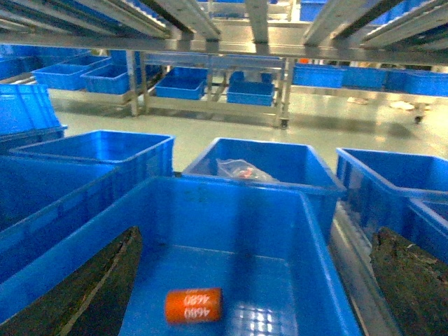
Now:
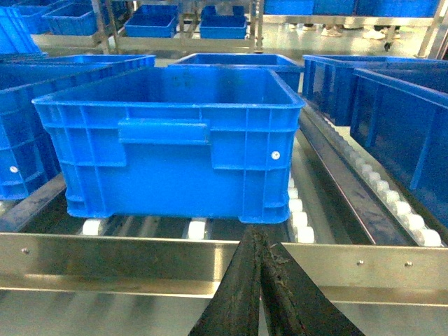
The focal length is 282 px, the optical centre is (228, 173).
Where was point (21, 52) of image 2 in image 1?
[38, 127]
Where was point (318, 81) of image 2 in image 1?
[355, 187]
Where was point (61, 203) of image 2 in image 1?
out of view
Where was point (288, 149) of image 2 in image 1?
out of view
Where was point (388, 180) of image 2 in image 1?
out of view
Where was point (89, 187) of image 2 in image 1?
out of view
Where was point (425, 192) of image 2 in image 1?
out of view
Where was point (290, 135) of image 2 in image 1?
out of view
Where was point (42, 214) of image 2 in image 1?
out of view
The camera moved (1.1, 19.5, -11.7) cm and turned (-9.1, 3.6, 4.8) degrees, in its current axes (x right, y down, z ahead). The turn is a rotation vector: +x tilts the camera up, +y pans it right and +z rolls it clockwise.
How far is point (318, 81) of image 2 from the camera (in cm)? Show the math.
Match in image 1: (355, 187)
Lens distortion: small
Corrected for the turn = (355, 187) rotated by (9.1, -3.6, -4.8) degrees = (334, 133)
Parallax in y = 133 - 81 = 52 px
Pixels from centre = 133 - 173 = -40 px
Depth = (focal length × move down - pixels from centre × move ahead) / parallax = (282 × 19.5 - (-40) × (-11.7)) / 52 = (5499 - 468) / 52 = 5031 / 52 = 96.8 cm
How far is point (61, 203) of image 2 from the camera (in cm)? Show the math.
Match in image 1: out of view, so can't triangulate
Depth by eye ≈ 42.1 cm
